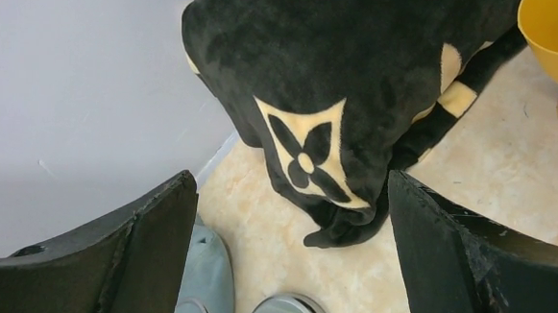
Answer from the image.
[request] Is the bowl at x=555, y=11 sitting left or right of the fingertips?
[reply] right
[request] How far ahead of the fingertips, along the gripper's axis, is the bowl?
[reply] 0.168 metres
